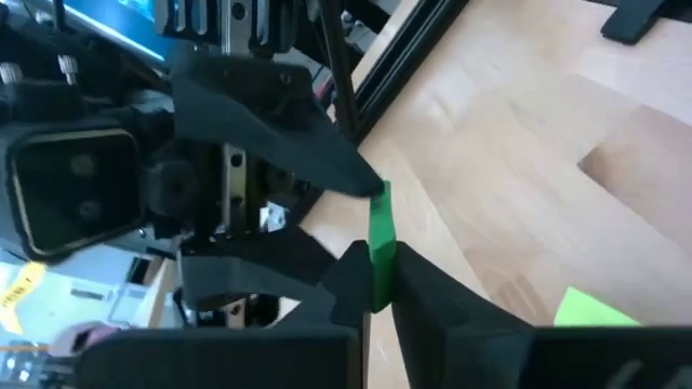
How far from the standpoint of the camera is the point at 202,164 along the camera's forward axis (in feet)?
0.51

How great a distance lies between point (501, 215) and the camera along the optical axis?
0.811 ft

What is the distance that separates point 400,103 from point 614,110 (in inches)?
10.00

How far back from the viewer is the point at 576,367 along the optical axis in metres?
0.04

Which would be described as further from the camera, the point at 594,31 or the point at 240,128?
the point at 594,31

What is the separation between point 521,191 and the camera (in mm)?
240

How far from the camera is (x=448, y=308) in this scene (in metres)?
0.07

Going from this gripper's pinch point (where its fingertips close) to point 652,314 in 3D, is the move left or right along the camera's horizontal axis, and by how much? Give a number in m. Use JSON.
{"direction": "right", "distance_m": 0.128}

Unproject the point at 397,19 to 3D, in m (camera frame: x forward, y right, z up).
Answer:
(0.546, 0.076, 0.279)

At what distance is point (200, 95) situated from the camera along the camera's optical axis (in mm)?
123

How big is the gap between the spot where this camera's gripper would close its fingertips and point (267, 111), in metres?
0.08

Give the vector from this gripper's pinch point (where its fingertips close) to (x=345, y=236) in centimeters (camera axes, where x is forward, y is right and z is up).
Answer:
(31.1, -1.4, -2.7)

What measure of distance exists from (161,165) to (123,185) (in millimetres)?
17

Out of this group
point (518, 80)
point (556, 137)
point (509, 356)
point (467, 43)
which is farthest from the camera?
point (467, 43)

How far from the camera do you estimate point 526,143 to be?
0.25 meters

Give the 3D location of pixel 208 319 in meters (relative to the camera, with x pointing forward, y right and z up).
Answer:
(0.184, -0.074, -0.064)

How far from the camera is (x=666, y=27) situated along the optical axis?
202 millimetres

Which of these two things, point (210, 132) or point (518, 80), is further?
point (518, 80)

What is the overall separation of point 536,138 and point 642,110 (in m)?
0.06

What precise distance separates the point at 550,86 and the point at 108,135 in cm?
27.5

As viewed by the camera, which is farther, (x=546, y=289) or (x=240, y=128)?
(x=546, y=289)

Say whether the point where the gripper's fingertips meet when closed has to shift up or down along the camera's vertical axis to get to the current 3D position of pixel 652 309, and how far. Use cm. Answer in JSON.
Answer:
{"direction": "down", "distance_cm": 3.2}

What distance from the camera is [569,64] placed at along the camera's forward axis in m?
0.25

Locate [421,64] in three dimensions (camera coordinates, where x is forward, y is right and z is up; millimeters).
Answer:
(427, 89, 164)

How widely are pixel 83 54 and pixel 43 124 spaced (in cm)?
9.0

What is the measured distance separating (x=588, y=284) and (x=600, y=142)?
86 mm

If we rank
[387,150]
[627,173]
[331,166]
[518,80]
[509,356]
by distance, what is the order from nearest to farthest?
1. [509,356]
2. [331,166]
3. [627,173]
4. [518,80]
5. [387,150]
